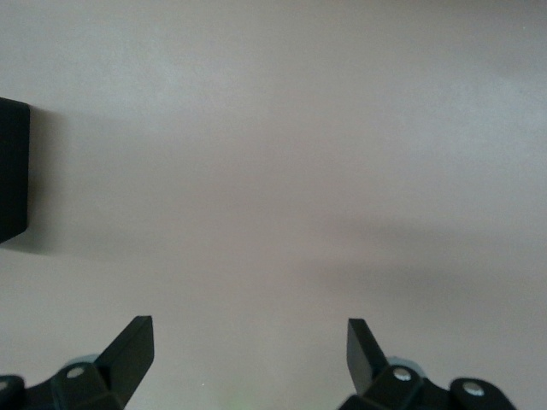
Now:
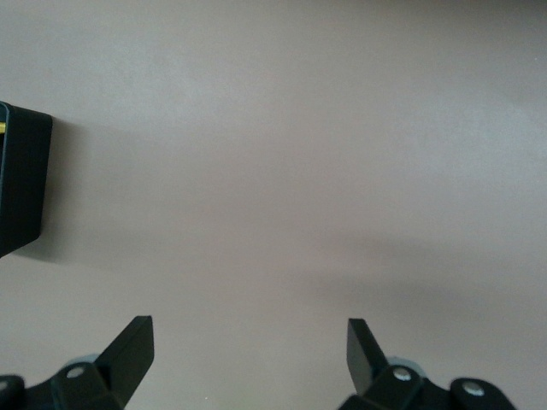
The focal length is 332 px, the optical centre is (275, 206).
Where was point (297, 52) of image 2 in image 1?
[278, 30]
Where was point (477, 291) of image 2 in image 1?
[468, 269]
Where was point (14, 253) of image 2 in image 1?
[1, 247]
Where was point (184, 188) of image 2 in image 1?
[168, 175]
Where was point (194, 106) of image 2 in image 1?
[174, 90]
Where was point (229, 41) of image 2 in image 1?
[207, 21]
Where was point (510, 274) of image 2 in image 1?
[502, 251]
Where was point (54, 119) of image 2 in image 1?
[31, 107]
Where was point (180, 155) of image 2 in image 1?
[163, 141]
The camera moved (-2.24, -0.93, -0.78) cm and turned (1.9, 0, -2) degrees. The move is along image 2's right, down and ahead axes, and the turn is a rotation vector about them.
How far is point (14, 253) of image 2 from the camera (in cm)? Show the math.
Same point in image 1: (1, 247)
Lens distortion: small
Without the rotation = (1, 247) rotated by (-1.9, 0, 2) degrees = (-2, 249)
Shift in x = -2 - 14 = -16 px
Pixels from centre = -2 - 275 = -277 px
Depth = (focal length * move right - pixels from centre * move ahead) / shift = (332 * (-2.24) - (-277) * (-0.78)) / (-16) = (-743.68 - 216.06) / (-16) = -959.74 / (-16) = 60.0 cm
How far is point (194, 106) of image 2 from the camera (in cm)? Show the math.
Same point in image 1: (174, 90)
Lens distortion: small
Without the rotation = (174, 90) rotated by (-1.9, 0, 2) degrees = (179, 99)
Shift in x = 179 - 194 = -15 px
Pixels from centre = 179 - 275 = -96 px
Depth = (focal length * move right - pixels from centre * move ahead) / shift = (332 * (-2.24) - (-96) * (-0.78)) / (-15) = (-743.68 - 74.88) / (-15) = -818.56 / (-15) = 54.6 cm
